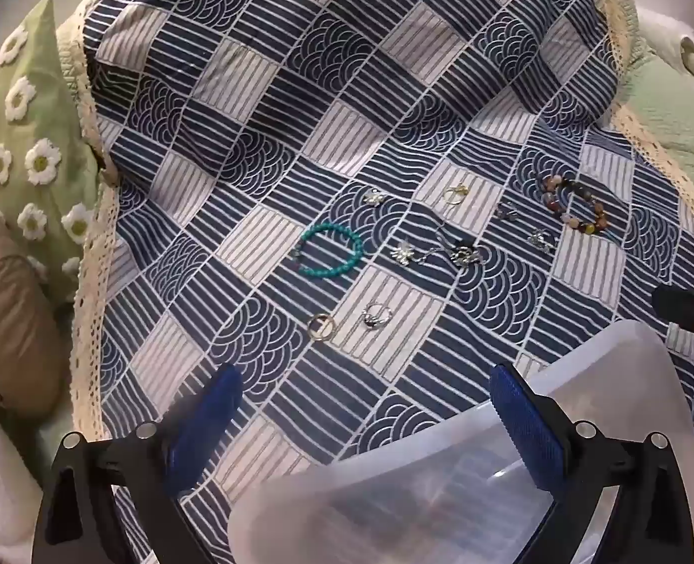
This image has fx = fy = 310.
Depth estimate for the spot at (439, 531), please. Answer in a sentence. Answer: In camera coordinates, the spot at (439, 531) has a depth of 15.3 cm.
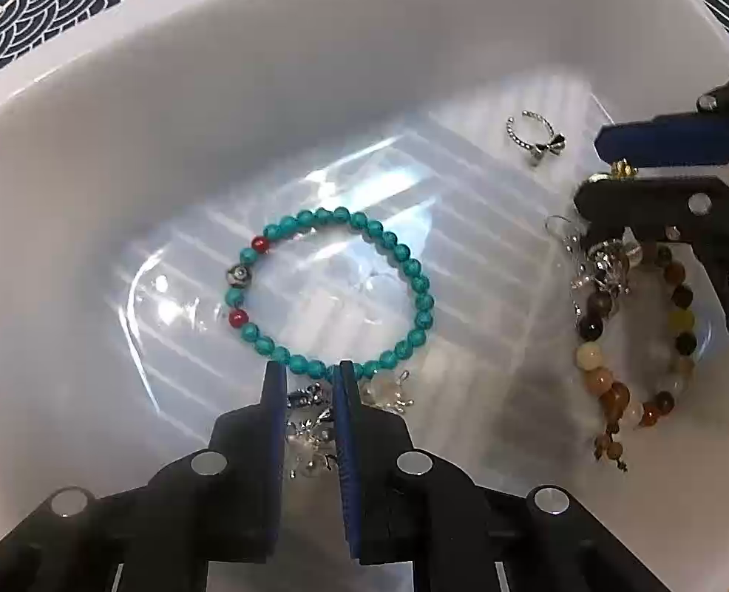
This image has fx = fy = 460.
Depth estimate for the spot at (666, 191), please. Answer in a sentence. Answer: In camera coordinates, the spot at (666, 191) has a depth of 11.0 cm.
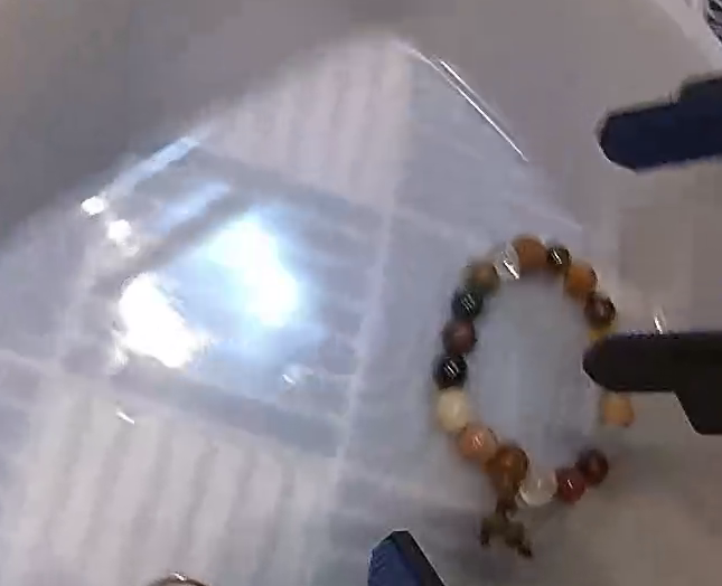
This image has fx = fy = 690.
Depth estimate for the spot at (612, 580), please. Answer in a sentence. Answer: In camera coordinates, the spot at (612, 580) has a depth of 17.9 cm.
